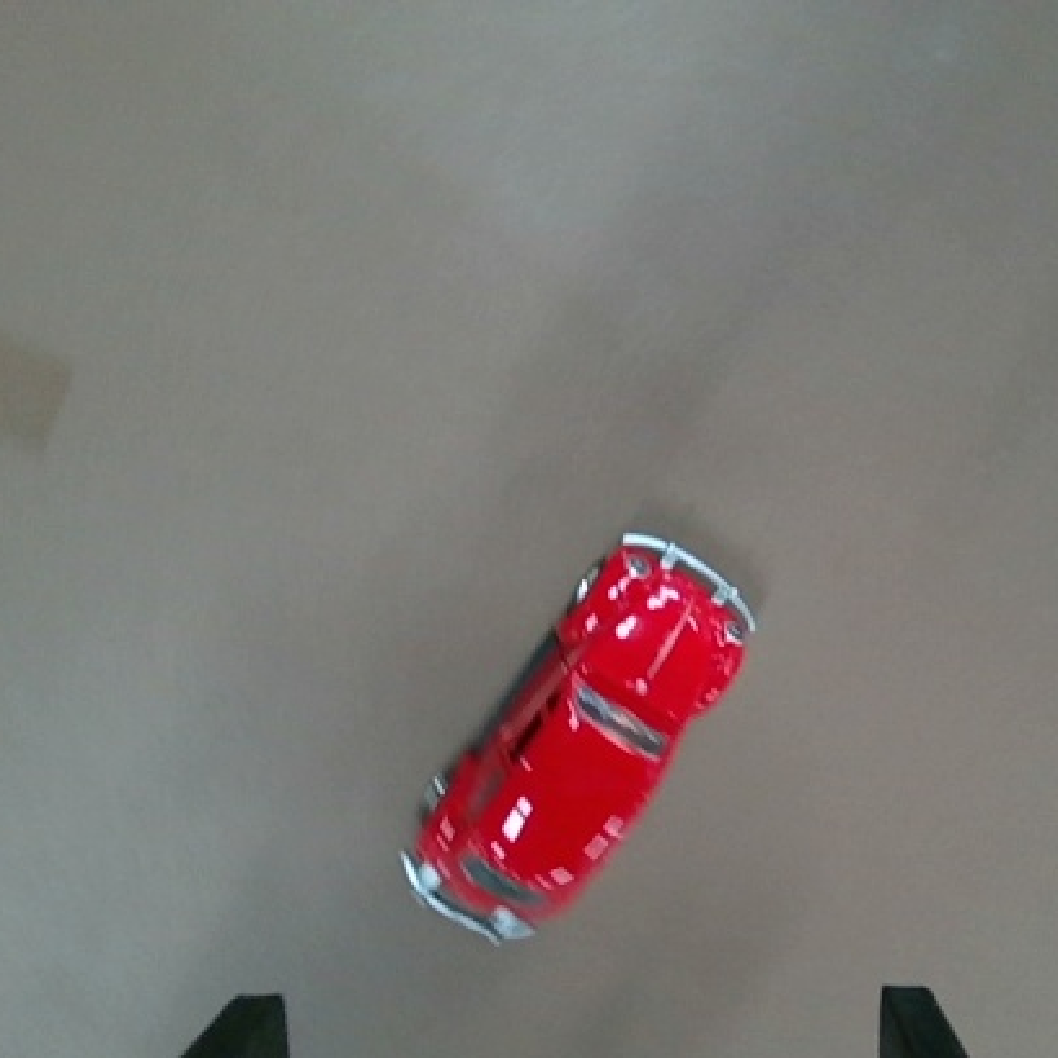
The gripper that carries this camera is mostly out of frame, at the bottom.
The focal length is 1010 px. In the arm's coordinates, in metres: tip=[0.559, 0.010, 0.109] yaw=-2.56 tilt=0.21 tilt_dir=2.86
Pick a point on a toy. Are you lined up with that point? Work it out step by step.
Toy: at (583, 741)
Going straight down, the gripper lands at: (561, 805)
Error right in the image ≈ 0.005 m
Error up in the image ≈ 0.016 m
Image right, in the arm's axes = (cos(yaw), sin(yaw)) = (cos(-2.56), sin(-2.56)) = (-0.836, -0.549)
Image up, in the arm's axes = (-sin(yaw), cos(yaw)) = (0.549, -0.836)
Move = error right · image right + error up · image up = 0.005 · (-0.836, -0.549) + 0.016 · (0.549, -0.836) = (0.005, -0.016) m
Target = tip + move = (0.559, 0.010) + (0.005, -0.016) = (0.564, -0.006) m
Distance to move = √(0.005² + (-0.016)²) = 0.017 m
Lined up (within 0.02 m)? 0.017 < 0.02, so yes
